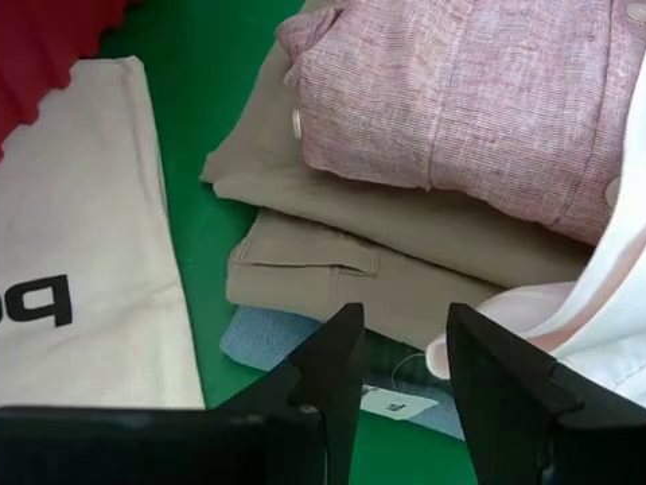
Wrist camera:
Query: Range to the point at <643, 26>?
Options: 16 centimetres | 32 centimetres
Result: 16 centimetres
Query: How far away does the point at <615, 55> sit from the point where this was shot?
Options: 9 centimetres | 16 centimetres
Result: 16 centimetres
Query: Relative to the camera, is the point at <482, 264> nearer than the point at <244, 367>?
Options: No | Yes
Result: Yes
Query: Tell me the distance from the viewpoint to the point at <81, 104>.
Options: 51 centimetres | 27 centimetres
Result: 27 centimetres
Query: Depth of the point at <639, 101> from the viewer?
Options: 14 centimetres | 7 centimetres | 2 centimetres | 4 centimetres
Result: 14 centimetres
